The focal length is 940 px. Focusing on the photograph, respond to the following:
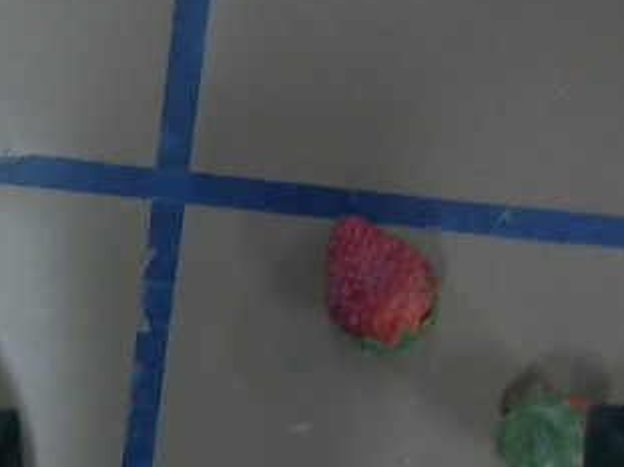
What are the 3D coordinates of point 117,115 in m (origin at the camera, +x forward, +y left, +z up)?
(0.264, 0.056, 0.034)

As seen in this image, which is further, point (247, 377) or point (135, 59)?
point (247, 377)

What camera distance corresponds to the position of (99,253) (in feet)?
0.902

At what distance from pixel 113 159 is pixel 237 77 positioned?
0.043 m

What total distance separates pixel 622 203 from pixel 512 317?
1.85 inches

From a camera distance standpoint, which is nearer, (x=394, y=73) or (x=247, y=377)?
(x=394, y=73)

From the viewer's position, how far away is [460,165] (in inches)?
10.97

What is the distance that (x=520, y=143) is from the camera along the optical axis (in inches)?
10.95

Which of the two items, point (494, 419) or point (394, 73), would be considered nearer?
point (394, 73)

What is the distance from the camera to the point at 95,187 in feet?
0.883

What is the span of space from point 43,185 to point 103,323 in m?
0.046

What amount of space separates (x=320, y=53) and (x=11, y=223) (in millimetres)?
103

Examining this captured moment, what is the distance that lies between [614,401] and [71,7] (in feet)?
0.674

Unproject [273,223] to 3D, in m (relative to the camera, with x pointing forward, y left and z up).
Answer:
(0.278, 0.011, 0.003)

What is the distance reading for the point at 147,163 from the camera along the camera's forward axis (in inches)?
10.58

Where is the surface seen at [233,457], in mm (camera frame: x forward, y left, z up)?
(299, 25, -71)

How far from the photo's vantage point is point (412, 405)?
11.82 inches

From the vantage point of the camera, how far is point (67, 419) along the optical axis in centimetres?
29.0

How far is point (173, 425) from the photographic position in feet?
0.965

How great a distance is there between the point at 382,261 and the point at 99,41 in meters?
0.100

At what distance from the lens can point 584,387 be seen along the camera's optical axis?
0.304 metres
